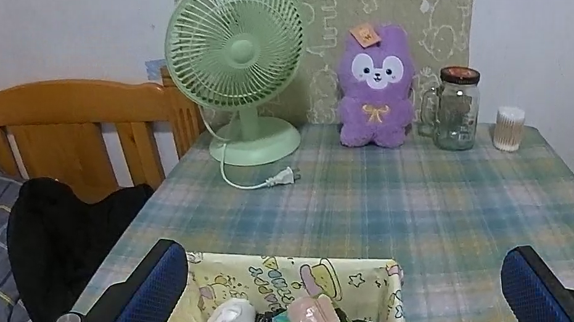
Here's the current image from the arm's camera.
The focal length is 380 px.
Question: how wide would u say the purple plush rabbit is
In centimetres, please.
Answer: 12.5

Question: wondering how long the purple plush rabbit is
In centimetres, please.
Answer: 17.7

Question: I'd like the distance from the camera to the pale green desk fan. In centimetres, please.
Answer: 51.3

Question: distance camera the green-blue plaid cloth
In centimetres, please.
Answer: 50.6

